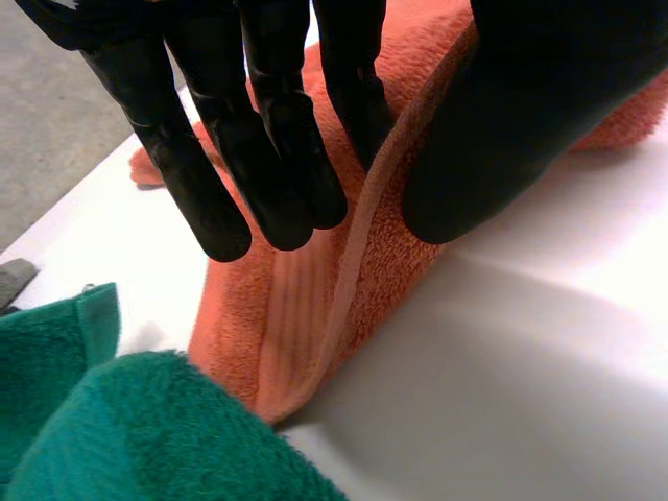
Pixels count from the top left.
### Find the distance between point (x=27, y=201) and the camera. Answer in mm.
Its depth is about 544 millimetres.

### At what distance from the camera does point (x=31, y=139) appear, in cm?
Roughly 53.0 centimetres.

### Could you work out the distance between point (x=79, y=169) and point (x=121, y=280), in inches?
Just about 15.0 inches.

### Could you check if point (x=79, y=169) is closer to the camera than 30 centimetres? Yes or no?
no

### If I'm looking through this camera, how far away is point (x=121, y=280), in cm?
Depth: 28.5 centimetres.

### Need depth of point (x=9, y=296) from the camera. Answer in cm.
The camera is 34.9 centimetres from point (x=9, y=296).

